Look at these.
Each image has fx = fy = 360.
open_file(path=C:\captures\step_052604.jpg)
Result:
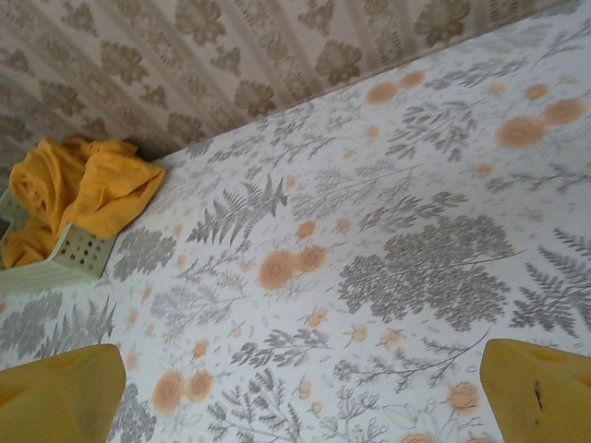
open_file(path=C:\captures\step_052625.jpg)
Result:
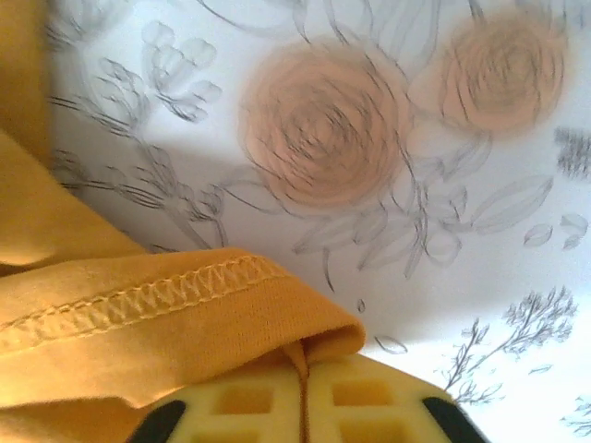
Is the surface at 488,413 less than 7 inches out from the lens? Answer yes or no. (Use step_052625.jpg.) Yes.
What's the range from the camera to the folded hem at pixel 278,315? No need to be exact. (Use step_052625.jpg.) 3 inches.
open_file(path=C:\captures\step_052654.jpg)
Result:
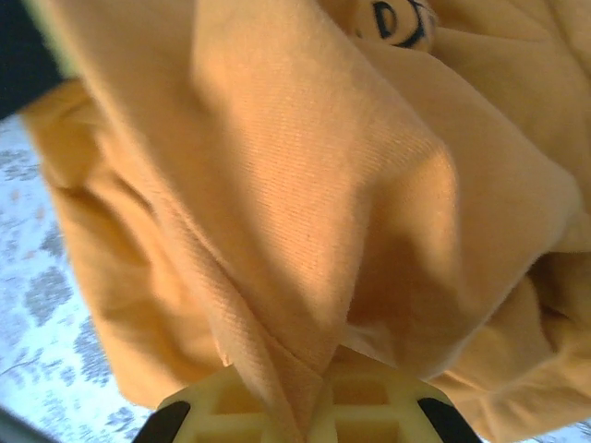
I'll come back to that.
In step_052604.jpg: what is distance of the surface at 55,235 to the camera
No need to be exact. 21 inches.
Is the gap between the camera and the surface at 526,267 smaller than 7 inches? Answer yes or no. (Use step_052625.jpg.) Yes.
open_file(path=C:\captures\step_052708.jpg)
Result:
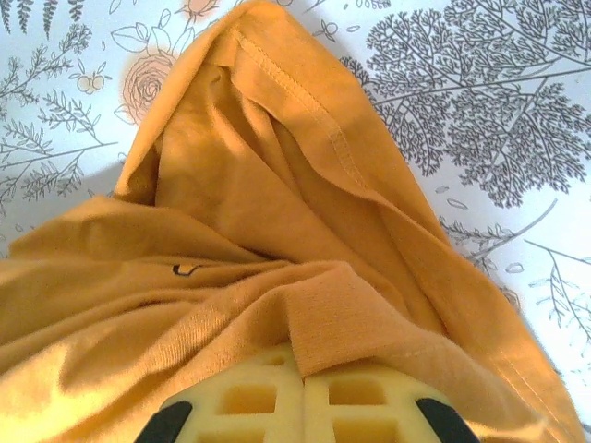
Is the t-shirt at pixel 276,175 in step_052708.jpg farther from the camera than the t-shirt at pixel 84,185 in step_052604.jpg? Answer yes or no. No.
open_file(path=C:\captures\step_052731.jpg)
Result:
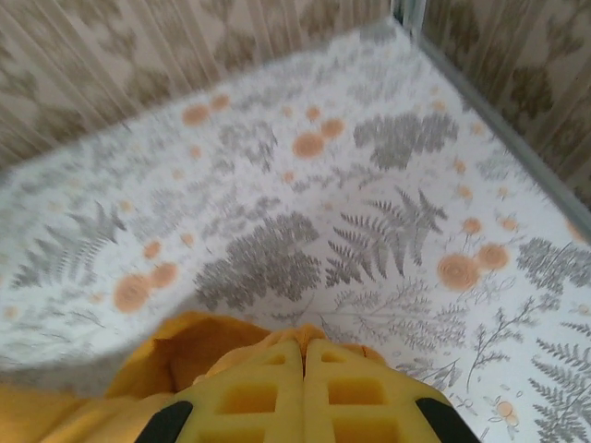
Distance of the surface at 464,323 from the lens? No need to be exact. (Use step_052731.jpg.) 14 inches.
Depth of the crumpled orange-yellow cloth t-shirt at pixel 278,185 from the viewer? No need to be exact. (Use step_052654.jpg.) 3 inches.
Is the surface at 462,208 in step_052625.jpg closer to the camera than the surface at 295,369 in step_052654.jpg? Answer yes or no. No.
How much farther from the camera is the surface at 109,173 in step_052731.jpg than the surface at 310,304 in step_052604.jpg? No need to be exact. 6 inches.
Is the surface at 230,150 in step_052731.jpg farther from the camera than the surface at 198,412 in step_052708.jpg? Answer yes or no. Yes.
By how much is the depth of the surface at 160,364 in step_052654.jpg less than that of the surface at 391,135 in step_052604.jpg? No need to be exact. 9 inches.
